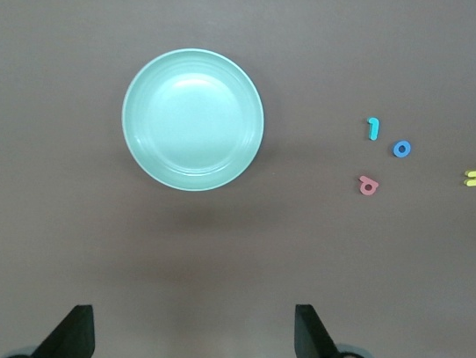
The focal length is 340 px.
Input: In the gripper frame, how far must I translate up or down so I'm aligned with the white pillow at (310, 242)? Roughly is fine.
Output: not in the image
